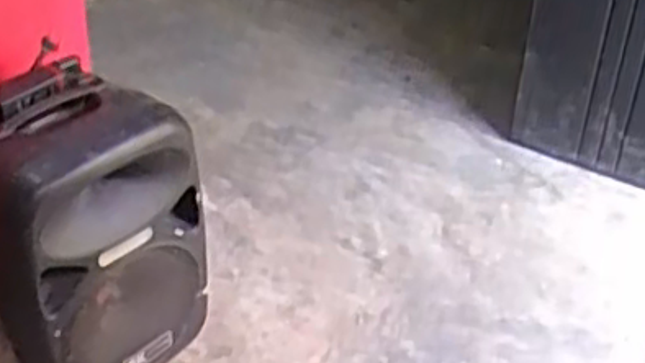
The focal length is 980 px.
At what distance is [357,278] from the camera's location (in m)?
1.729

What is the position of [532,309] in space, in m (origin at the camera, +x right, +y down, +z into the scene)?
(0.370, 0.226, 1.733)

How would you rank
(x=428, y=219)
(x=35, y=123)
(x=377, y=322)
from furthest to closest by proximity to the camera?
(x=428, y=219) → (x=377, y=322) → (x=35, y=123)

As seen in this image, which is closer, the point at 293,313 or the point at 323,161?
the point at 293,313

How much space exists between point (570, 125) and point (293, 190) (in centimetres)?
58.4

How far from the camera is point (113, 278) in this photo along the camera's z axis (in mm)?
1371

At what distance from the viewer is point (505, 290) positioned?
5.780 feet

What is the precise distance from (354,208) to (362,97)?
1.099 feet

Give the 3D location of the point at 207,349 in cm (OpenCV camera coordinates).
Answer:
(-18.9, 27.4, 160.6)

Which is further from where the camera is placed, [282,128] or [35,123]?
[282,128]

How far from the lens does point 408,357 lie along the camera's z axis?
162.7cm

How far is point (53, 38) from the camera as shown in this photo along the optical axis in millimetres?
1321

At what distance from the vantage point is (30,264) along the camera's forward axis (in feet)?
4.263

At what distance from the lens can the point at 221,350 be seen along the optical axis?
5.250 ft

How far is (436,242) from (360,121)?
324 millimetres

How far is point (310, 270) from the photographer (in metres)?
1.735

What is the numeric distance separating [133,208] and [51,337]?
0.688 feet

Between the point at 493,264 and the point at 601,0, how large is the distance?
0.615 meters

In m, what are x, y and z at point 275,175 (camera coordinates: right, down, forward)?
(-0.088, -0.011, 1.857)

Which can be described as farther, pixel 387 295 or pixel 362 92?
pixel 362 92

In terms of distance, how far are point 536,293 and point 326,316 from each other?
14.93 inches

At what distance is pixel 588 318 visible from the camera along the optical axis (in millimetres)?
1699

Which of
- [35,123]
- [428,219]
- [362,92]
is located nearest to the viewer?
[35,123]
